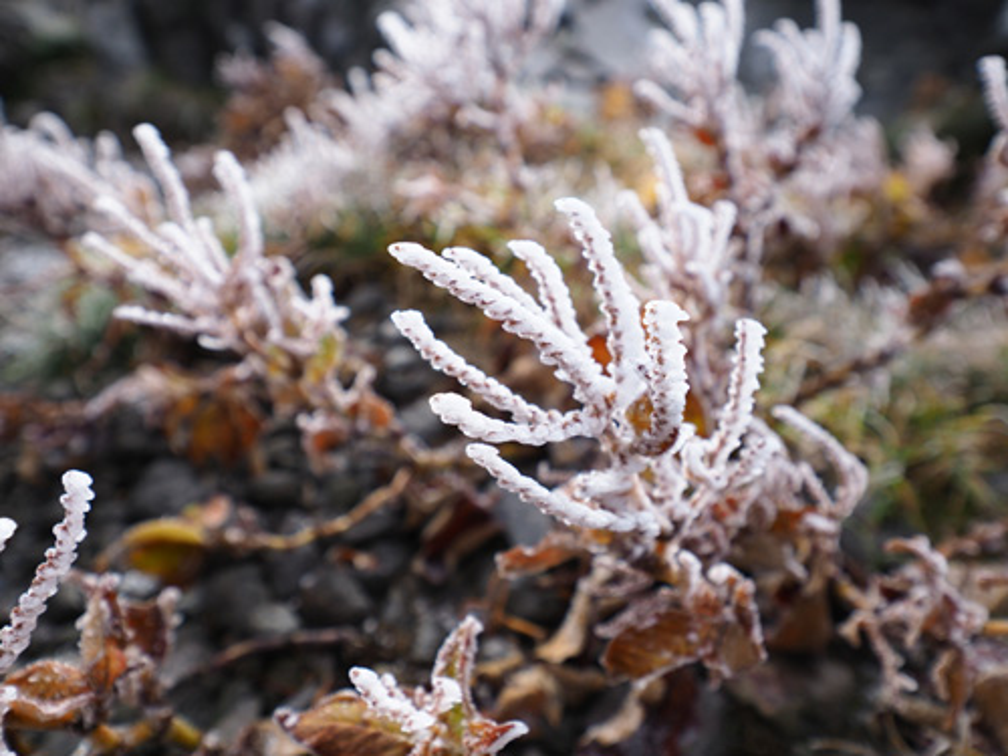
The z-distance from the camera to the frost-covered branch at (234, 291) is 26.3 centimeters.
The distance from the frost-covered branch at (234, 291) to the brown twig at (269, 648) is 11.7 centimeters.
Along the camera's viewing axis, the brown twig at (269, 648) is 29.2 centimeters out.
The depth of the withered leaf at (656, 646) is 22.0 centimeters.
Comparing the spot at pixel (331, 595) and the spot at pixel (986, 480), the more distant object is the spot at pixel (986, 480).
The distance from the camera to the spot at pixel (422, 492) comes out to 31.5 centimeters.
The camera is separated from the spot at pixel (200, 474) by 37.4 centimeters.
